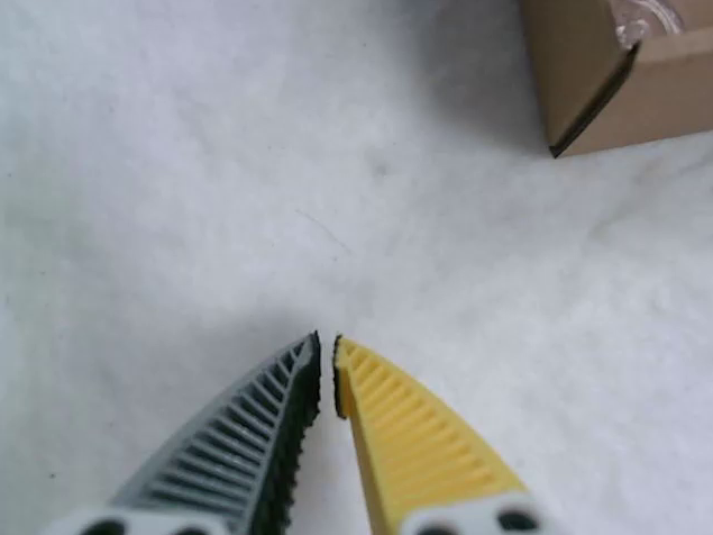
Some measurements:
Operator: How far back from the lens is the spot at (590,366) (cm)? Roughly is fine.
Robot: Approximately 15 centimetres.
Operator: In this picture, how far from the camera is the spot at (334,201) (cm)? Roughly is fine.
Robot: The spot at (334,201) sits about 17 centimetres away.
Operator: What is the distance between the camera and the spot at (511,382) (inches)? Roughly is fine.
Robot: 6 inches, roughly.
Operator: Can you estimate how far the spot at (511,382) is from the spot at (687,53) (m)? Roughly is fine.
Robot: About 0.10 metres, straight-line.
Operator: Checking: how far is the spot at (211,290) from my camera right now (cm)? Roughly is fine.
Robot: It's about 18 centimetres away.
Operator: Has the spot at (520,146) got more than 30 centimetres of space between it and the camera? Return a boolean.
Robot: false
